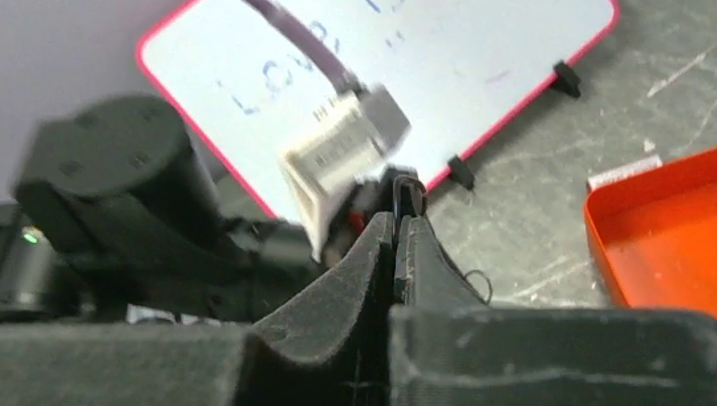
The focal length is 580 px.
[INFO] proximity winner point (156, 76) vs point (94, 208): point (94, 208)
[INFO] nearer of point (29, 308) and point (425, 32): point (29, 308)
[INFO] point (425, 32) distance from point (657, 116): 25.0 cm
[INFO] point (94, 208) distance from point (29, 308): 7.0 cm
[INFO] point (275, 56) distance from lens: 57.6 cm
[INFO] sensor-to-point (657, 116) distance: 54.3 cm
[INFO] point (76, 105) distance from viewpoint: 61.6 cm
